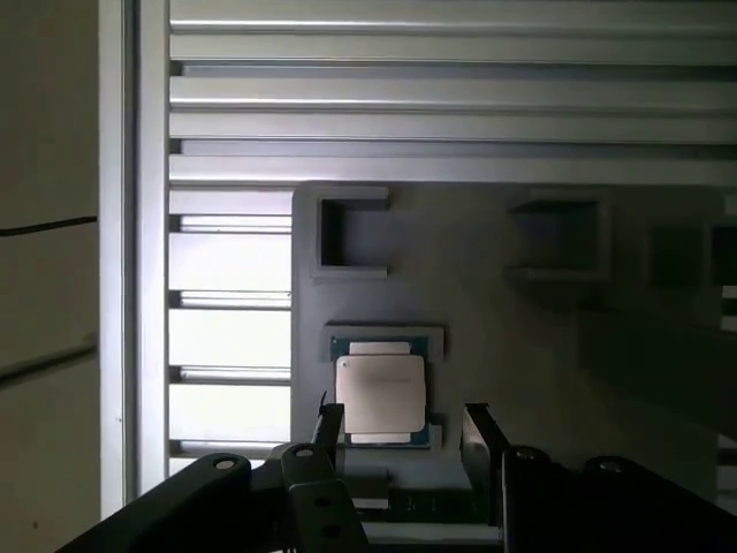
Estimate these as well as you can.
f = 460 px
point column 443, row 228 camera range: 22.7 cm.
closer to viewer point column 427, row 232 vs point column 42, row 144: Point column 427, row 232.
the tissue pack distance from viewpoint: No tissue pack in this image.
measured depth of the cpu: 21.5 cm.
